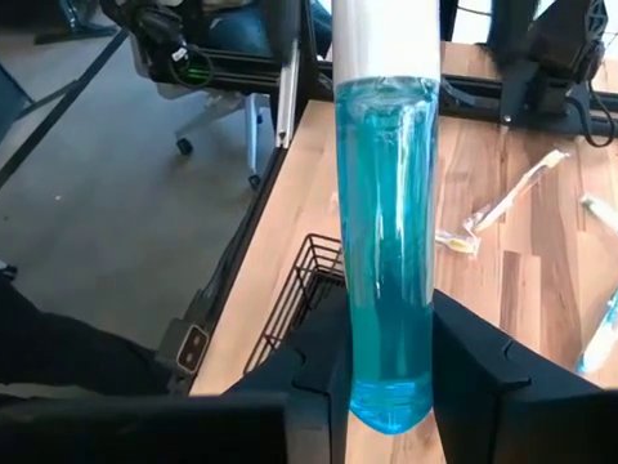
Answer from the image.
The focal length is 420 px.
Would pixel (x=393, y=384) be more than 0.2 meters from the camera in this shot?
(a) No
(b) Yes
a
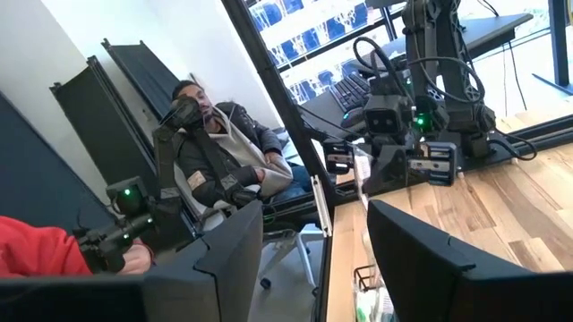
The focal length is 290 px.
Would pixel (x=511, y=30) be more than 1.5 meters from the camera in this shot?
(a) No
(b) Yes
a
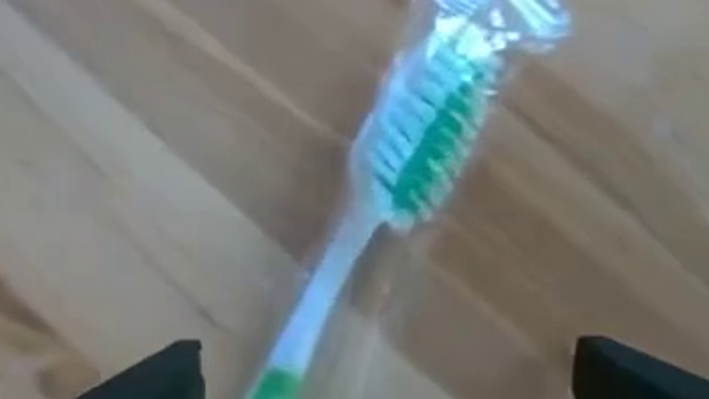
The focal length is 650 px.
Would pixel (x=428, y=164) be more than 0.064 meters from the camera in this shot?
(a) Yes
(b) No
a
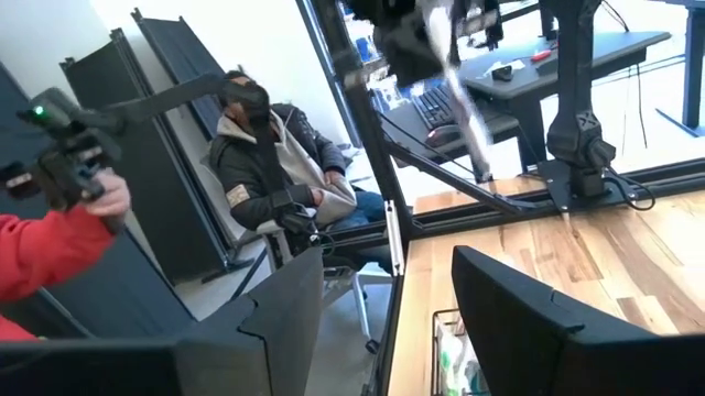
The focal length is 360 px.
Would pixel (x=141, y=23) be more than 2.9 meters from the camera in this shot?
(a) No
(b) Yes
a
